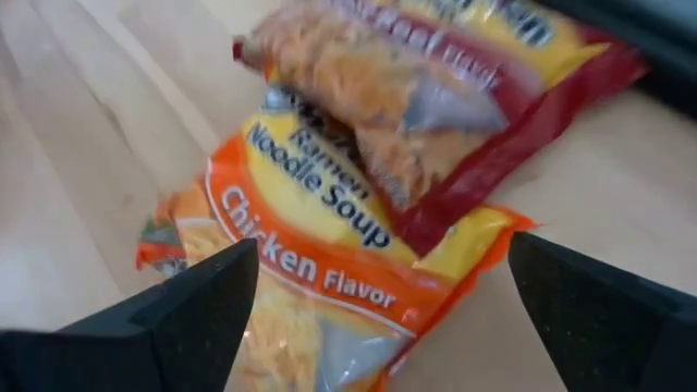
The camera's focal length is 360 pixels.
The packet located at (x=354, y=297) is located 2 centimetres from the end effector's fingertips.
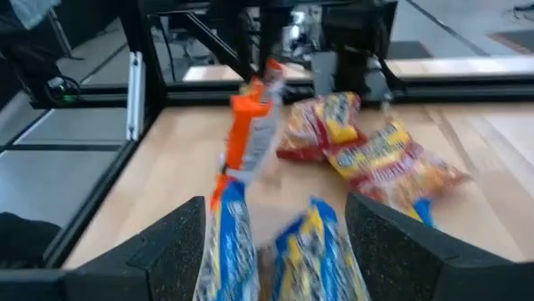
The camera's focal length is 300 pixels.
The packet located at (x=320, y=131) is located 31 centimetres from the end effector's fingertips.
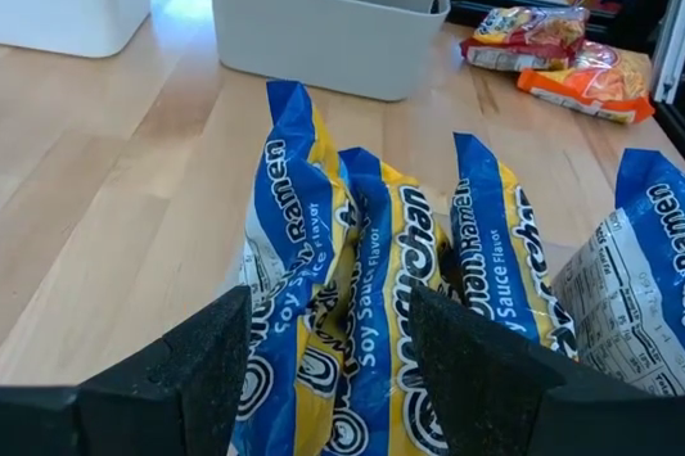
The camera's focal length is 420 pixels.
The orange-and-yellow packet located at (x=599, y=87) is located 42 centimetres from the end effector's fingertips.
